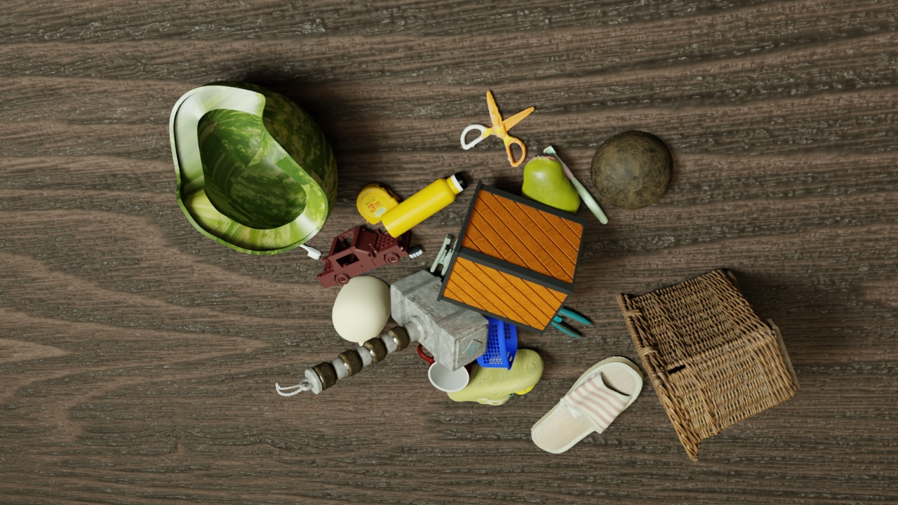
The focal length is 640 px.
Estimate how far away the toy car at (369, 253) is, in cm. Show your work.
Opposite edges: (316, 276), (410, 239)
Physical span ≈ 17.0 cm
Span in the image = sqrt((410 - 316)^2 + (276 - 239)^2) = 101 px
Distance from the camera = focal length * physical span / span in the image = 640 * 17.0 / 101 = 107.7 cm
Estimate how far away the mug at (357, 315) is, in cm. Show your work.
Opposite edges: (359, 275), (359, 346)
Physical span ≈ 12.4 cm
Span in the image = 346 - 275 = 71 px
Distance from the camera = focal length * physical span / span in the image = 640 * 12.4 / 71 = 111.8 cm
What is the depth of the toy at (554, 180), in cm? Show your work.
Opposite edges: (521, 190), (576, 190)
Physical span ≈ 8.4 cm
Span in the image = 576 - 521 = 55 px
Distance from the camera = focal length * physical span / span in the image = 640 * 8.4 / 55 = 97.7 cm
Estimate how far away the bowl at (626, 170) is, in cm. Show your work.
Opposite edges: (590, 169), (673, 169)
Physical span ≈ 12.2 cm
Span in the image = 673 - 590 = 83 px
Distance from the camera = focal length * physical span / span in the image = 640 * 12.2 / 83 = 94.1 cm
